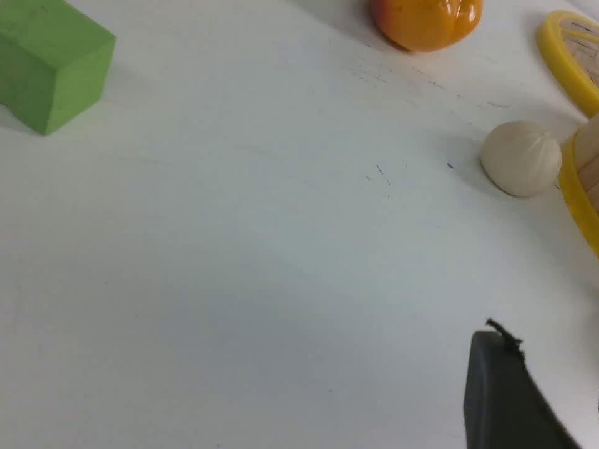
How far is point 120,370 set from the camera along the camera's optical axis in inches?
7.14

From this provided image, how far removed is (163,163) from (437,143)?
0.589 feet

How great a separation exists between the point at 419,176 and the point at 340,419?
16.0 centimetres

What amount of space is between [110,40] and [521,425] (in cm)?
20.1

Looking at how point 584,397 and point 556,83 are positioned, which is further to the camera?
point 556,83

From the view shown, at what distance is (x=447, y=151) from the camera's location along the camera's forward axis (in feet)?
1.142

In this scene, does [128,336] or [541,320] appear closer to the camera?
[128,336]

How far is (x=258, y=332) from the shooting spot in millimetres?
211

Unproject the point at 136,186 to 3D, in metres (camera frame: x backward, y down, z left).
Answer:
(-0.227, -0.015, 0.064)

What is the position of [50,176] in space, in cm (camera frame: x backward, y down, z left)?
(-21.3, -1.7, 9.0)

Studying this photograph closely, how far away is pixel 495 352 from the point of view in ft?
0.329

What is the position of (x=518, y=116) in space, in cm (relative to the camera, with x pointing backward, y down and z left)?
(-42.6, -8.3, -16.9)

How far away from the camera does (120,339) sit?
187mm

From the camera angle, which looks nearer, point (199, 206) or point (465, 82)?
point (199, 206)

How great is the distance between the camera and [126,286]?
0.654 ft

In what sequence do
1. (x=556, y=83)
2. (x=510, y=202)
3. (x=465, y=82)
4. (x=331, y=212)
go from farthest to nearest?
(x=556, y=83), (x=465, y=82), (x=510, y=202), (x=331, y=212)

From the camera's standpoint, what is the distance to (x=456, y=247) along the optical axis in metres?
0.293

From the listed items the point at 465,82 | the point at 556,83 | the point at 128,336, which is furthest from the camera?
the point at 556,83

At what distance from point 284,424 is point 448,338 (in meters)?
0.094

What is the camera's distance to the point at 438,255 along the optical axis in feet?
0.925

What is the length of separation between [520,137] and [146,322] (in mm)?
248

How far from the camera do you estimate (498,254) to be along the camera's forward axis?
1.003 ft

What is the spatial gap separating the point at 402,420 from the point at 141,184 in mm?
138
